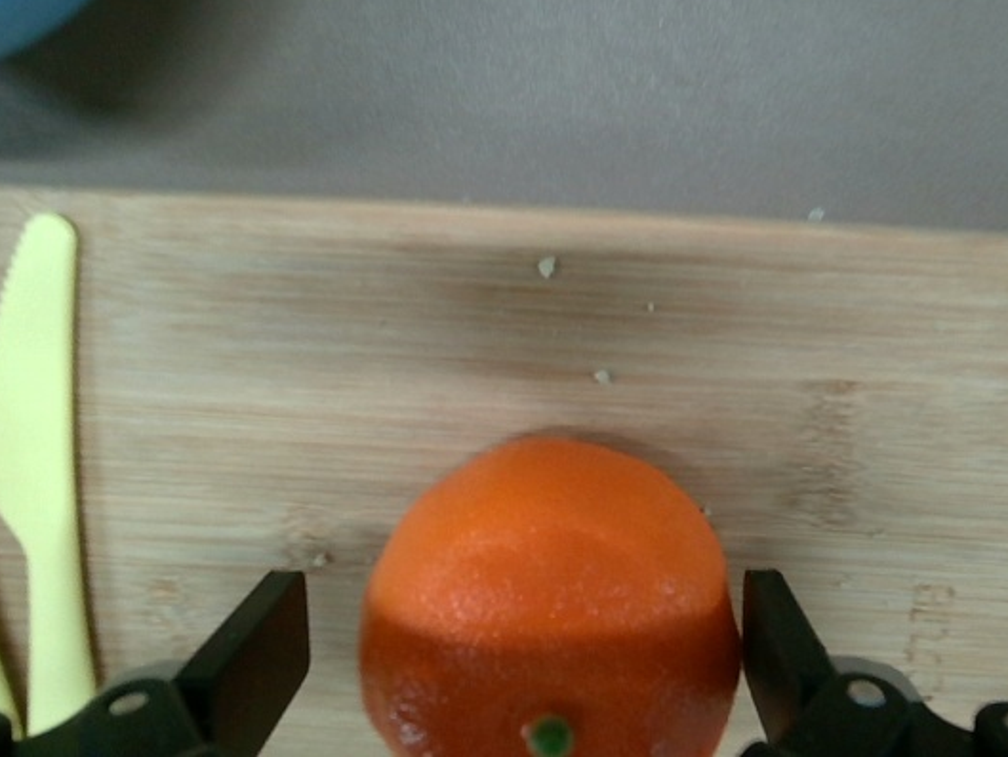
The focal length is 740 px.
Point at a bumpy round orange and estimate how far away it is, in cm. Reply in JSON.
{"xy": [549, 614], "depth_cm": 12.3}
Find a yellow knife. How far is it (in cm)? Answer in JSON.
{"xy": [27, 380], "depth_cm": 17.1}
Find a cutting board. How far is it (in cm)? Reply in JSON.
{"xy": [854, 393], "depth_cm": 17.1}
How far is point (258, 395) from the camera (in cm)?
17.4
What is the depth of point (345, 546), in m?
0.18
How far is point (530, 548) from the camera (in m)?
0.13
